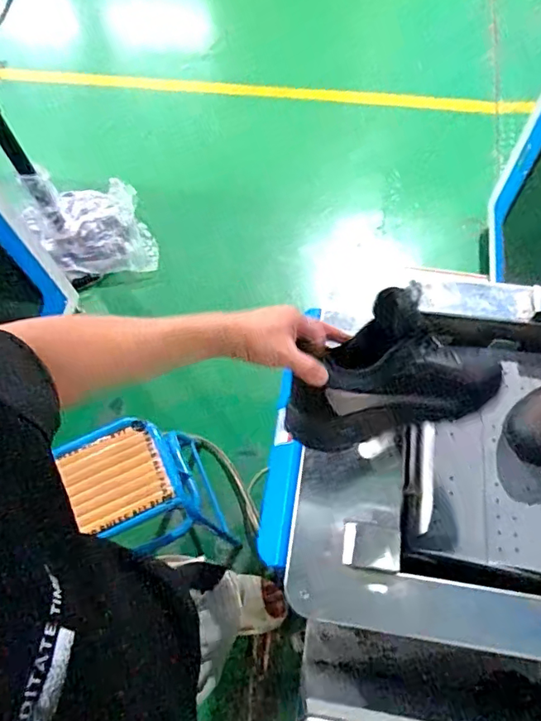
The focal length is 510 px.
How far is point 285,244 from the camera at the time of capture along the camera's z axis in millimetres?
2031

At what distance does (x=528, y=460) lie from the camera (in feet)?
2.872

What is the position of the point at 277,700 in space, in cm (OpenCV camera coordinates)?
(1.8, 87.5, 131.3)

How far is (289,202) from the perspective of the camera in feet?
6.921

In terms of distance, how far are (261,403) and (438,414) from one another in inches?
36.54

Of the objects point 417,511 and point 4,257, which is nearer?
point 417,511

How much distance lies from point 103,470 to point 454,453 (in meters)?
0.687

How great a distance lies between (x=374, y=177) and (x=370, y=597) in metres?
1.728

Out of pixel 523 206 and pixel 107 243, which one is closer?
pixel 523 206

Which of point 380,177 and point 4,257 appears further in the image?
point 380,177

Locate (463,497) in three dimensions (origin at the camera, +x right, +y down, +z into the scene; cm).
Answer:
(32.0, 22.7, 84.8)

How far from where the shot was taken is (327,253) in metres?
1.990

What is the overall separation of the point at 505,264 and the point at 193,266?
1.100m

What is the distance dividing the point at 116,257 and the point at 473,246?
137.2 cm

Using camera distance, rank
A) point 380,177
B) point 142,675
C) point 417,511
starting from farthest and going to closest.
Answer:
point 380,177 > point 417,511 > point 142,675

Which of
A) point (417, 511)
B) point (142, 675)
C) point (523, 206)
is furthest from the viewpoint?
point (523, 206)

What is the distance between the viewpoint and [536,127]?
1429mm

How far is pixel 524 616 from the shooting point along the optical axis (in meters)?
0.718

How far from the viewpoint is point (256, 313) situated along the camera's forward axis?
0.595 m

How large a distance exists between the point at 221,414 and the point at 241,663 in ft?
2.251

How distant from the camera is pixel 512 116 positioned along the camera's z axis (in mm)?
2273

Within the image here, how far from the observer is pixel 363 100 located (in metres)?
2.235

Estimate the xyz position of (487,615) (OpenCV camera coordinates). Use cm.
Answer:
(30.9, 36.4, 72.8)
